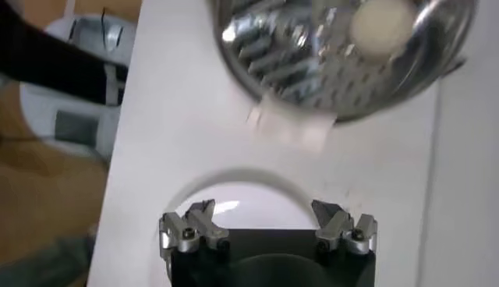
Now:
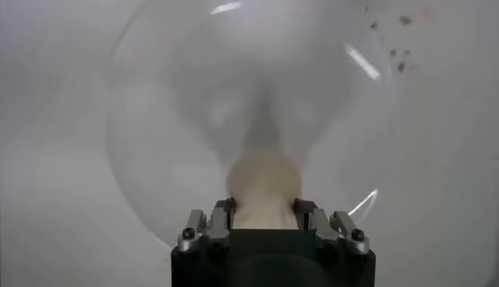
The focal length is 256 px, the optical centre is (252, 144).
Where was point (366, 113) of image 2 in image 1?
hidden
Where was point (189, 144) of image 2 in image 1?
hidden
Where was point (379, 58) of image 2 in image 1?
hidden
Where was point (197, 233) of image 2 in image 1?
on the gripper
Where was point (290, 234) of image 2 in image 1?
on the gripper
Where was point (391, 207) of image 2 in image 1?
out of view
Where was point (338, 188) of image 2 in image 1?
out of view
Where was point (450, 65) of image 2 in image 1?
[377, 240]
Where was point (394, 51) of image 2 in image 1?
hidden
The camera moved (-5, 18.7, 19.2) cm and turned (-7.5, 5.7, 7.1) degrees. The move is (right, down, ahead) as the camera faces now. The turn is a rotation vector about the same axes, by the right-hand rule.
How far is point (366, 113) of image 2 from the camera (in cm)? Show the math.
In image 1: hidden, so can't triangulate
Depth by eye ~ 30.5 cm
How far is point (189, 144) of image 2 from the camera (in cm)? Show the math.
In image 1: hidden, so can't triangulate
Depth by eye ~ 28.2 cm
